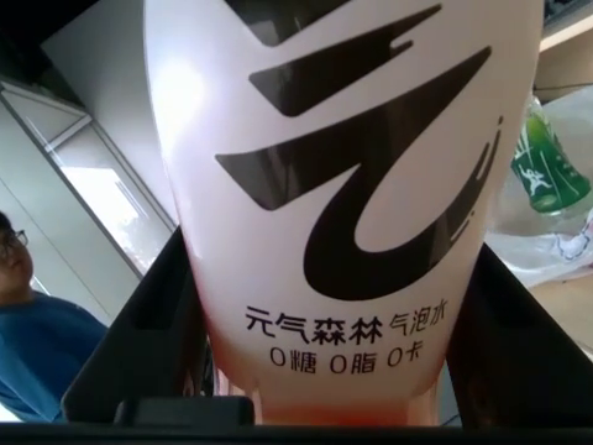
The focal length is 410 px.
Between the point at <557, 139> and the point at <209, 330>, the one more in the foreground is the point at <209, 330>.
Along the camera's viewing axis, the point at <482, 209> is 7 centimeters out.
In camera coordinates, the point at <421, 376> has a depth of 8 centimeters.
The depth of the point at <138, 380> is 7 centimeters.
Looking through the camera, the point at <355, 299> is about 7 centimeters away.
